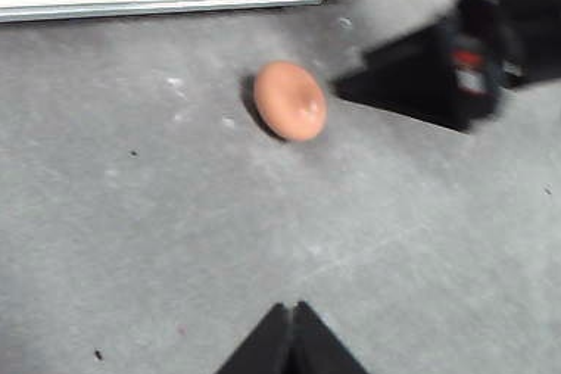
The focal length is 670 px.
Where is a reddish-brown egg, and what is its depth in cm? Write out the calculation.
Pixel: (289, 96)
Edge pixels: (290, 64), (290, 140)
Apparent size = 140 - 64 = 76 px
Real size: about 5.2 cm
Depth = focal length * real size / apparent size = 670 * 5.2 / 76 = 45.8 cm
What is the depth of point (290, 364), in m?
0.106
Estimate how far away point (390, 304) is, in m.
0.415
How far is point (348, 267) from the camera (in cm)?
41.7
